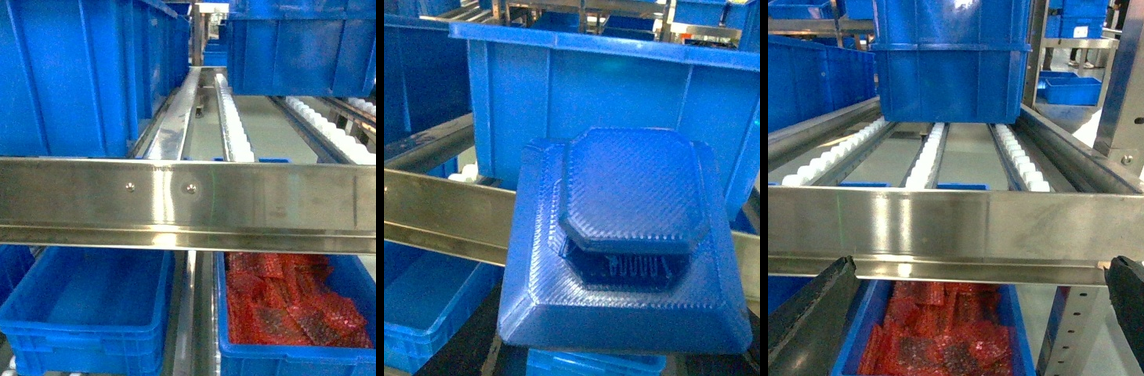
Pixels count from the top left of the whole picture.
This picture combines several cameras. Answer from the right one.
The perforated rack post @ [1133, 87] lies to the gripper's right.
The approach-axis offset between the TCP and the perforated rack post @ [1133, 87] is 28 cm.
